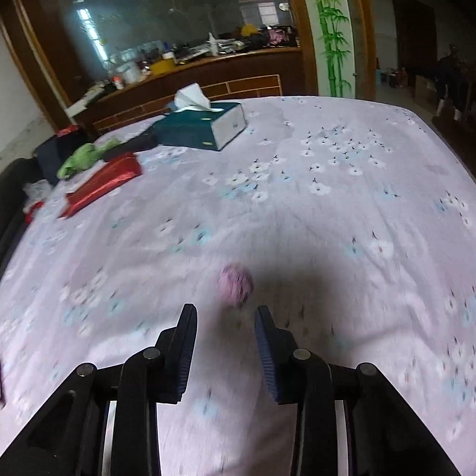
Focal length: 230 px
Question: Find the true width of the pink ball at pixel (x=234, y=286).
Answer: 1.2 in

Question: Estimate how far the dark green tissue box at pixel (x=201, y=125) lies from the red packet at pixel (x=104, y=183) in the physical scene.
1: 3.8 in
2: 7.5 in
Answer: 2

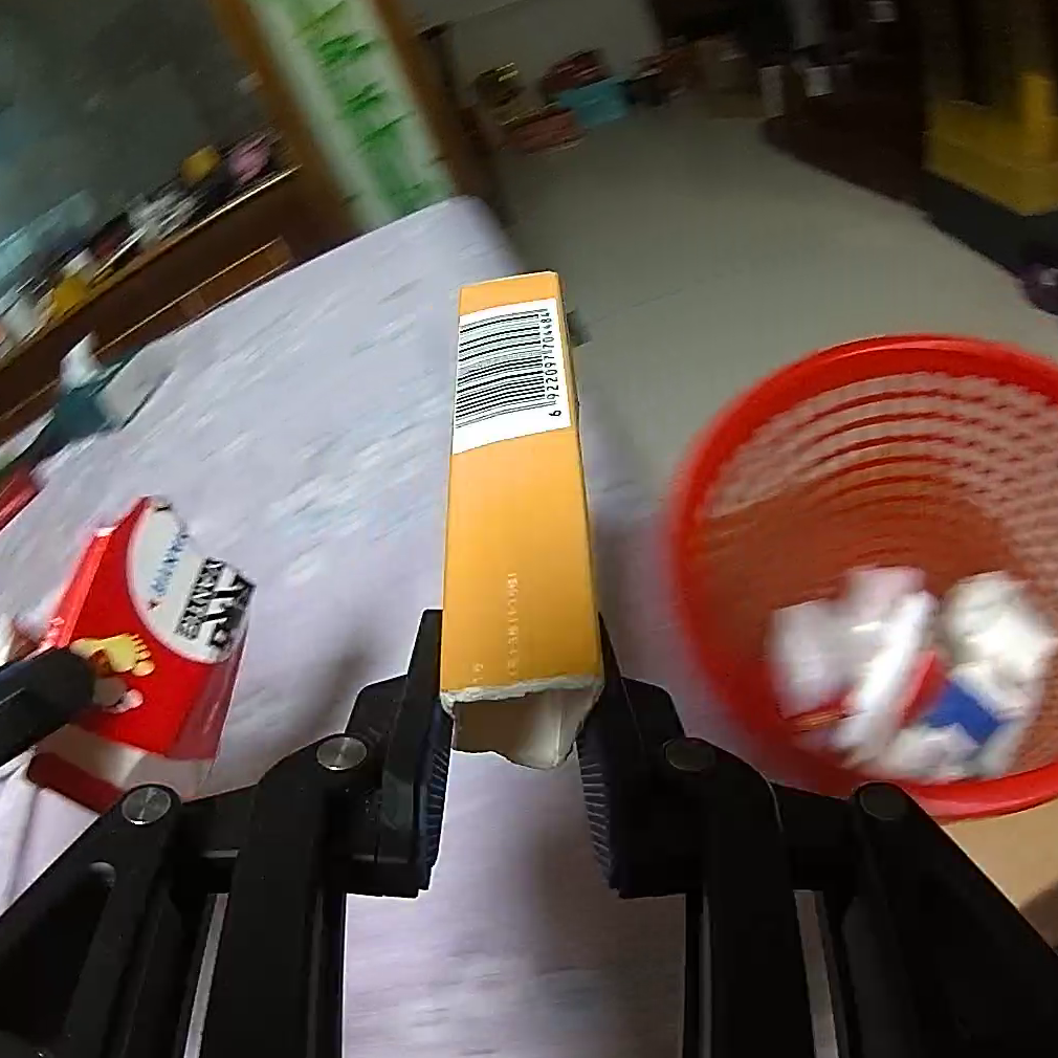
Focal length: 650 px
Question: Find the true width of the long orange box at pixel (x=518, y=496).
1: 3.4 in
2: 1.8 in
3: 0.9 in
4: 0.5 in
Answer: 3

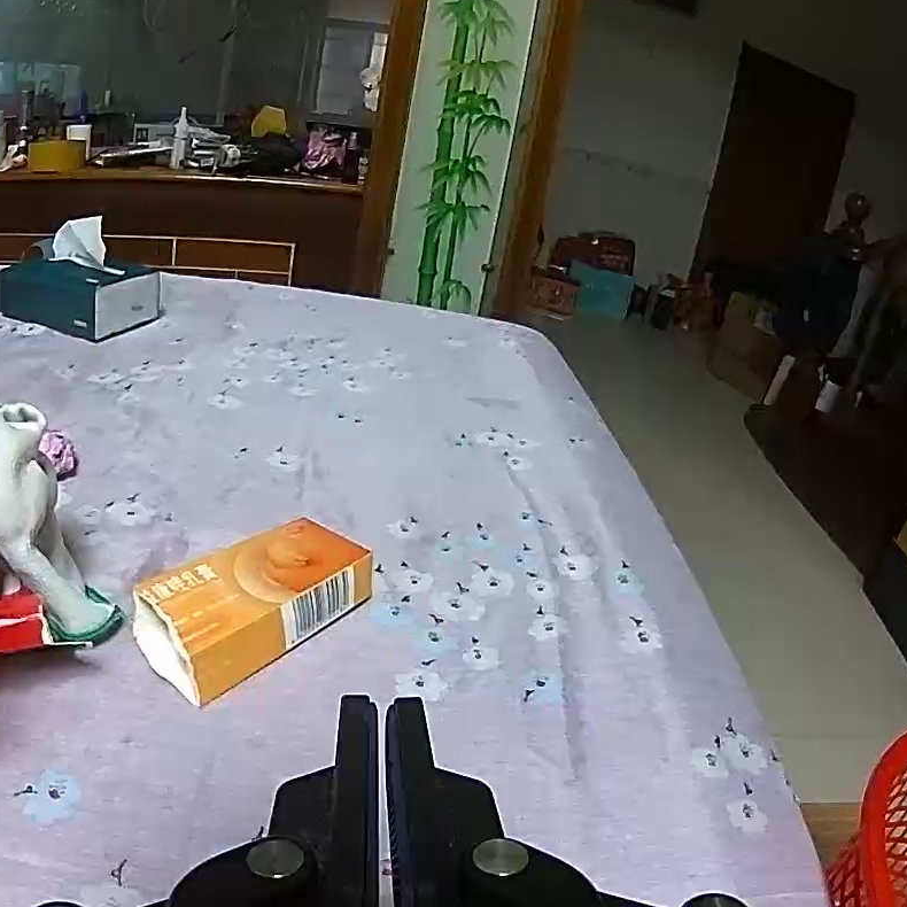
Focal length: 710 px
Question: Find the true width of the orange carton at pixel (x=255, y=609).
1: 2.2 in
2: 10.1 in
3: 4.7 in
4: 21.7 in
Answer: 1

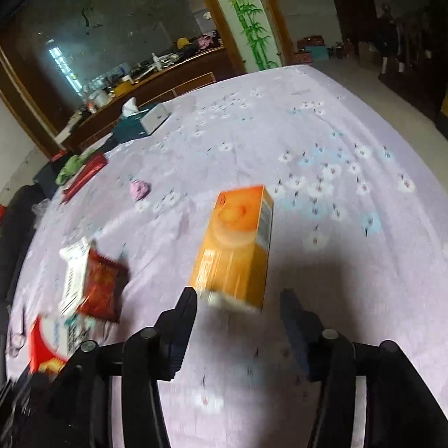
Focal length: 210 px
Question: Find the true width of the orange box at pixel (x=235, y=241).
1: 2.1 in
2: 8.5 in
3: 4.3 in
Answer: 1

